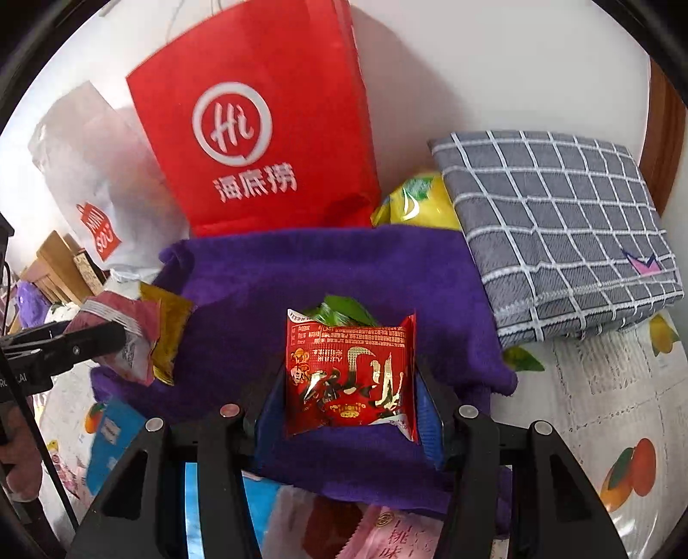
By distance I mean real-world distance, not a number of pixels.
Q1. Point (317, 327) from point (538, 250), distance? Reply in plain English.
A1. About 7.5 inches.

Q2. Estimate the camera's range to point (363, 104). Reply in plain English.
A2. 8.1 inches from the camera.

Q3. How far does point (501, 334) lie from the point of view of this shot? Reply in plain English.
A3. Looks like 6.2 inches.

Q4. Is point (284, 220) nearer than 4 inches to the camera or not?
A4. nope

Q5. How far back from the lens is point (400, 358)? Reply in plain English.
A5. It's roughly 4.0 inches from the lens.

